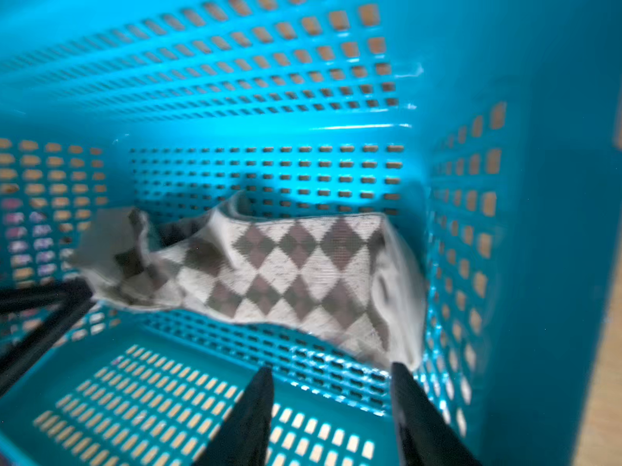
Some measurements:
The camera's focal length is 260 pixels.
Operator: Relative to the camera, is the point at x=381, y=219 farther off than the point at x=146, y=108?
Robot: no
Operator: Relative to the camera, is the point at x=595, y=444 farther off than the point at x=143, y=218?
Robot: no
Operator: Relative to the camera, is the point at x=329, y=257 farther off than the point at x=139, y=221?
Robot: no
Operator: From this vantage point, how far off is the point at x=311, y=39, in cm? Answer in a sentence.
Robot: Its depth is about 10.2 cm.
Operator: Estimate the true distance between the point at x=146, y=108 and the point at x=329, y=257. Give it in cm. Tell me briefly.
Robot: Best guess: 16.3 cm.
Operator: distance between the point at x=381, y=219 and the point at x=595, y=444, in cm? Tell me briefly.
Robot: approx 15.8 cm
